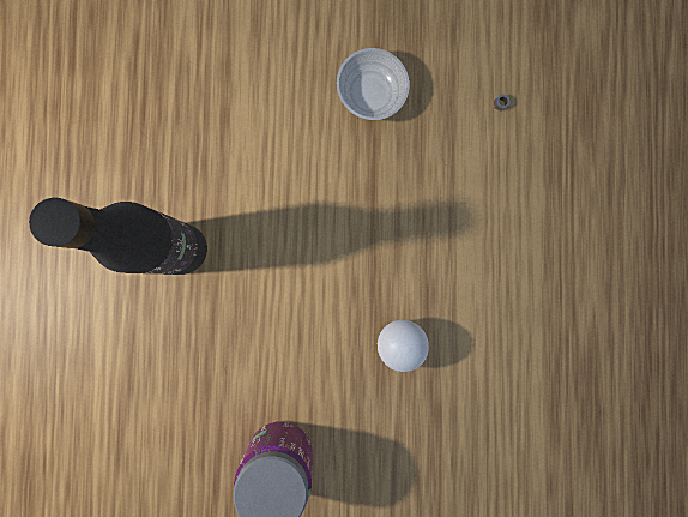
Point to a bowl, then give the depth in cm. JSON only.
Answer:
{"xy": [373, 84], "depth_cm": 50.2}

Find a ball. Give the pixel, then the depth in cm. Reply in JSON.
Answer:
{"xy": [403, 346], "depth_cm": 43.6}

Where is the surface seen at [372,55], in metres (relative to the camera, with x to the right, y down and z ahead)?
(0.033, -0.236, 0.487)

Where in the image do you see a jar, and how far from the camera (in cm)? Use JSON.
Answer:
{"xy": [273, 478], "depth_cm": 38.5}

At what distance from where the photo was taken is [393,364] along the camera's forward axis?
0.44 m

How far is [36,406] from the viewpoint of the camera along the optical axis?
466mm

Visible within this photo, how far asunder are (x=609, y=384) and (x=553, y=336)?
0.296 ft

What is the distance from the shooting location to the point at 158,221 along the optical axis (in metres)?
0.35

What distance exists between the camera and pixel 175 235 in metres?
0.38

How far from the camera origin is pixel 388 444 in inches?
19.13

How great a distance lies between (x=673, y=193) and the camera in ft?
1.71

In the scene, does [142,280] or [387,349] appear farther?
[142,280]

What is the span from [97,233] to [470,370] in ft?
1.35

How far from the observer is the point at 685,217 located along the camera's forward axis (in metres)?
0.52

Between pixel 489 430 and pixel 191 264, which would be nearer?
pixel 191 264

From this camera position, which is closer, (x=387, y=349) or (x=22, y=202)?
(x=387, y=349)

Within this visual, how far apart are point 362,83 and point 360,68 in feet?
0.05

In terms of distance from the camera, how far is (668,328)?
1.679ft

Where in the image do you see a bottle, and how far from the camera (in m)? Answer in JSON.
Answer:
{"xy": [121, 235], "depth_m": 0.306}

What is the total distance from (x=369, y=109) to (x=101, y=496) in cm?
54.0

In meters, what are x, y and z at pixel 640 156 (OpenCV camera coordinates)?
(0.368, -0.126, 0.520)
